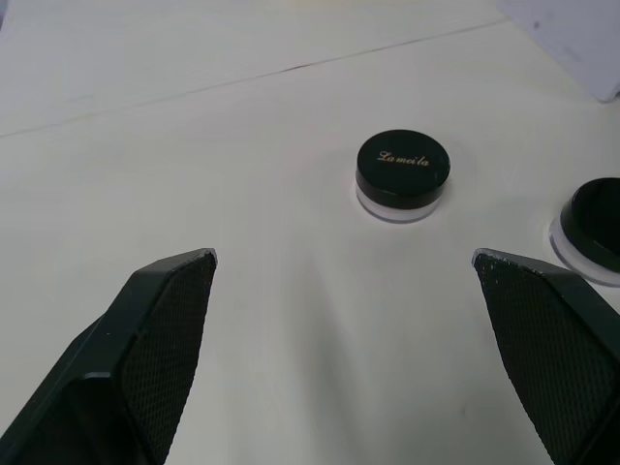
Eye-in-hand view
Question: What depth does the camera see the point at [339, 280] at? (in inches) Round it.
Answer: Approximately 8 in.

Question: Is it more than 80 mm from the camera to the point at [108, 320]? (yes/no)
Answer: No.

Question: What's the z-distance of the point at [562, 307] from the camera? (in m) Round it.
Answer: Approximately 0.07 m.

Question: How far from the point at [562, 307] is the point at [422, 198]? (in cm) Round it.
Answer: Approximately 14 cm.

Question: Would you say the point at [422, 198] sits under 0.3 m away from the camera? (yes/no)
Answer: Yes.

